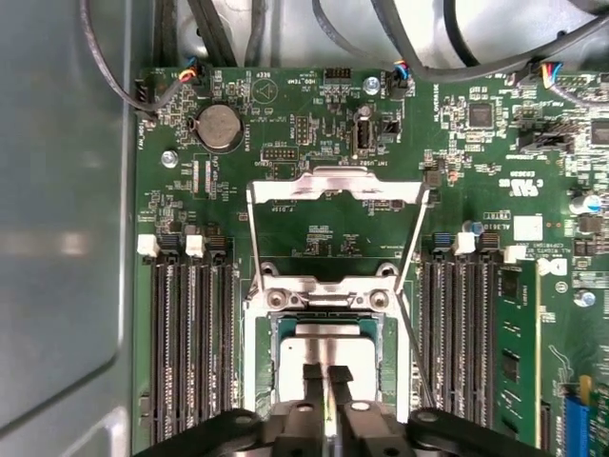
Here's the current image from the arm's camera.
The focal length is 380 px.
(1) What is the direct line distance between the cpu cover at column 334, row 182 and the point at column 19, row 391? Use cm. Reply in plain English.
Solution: Taking depth into account, the cpu cover at column 334, row 182 and the point at column 19, row 391 are 11.4 centimeters apart.
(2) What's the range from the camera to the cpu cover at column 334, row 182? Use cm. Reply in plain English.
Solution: From the viewpoint of this photo, the cpu cover at column 334, row 182 is 12.3 centimeters away.
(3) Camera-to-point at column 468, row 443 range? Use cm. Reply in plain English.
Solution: The camera's distance to the point at column 468, row 443 comes out to 9.2 centimeters.
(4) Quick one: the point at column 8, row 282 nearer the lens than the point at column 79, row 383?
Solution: Yes
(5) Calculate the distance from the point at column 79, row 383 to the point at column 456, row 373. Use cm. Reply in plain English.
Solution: distance from the point at column 79, row 383 to the point at column 456, row 373 is roughly 15.8 centimeters
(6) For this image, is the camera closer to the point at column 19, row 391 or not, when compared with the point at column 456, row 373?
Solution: Yes
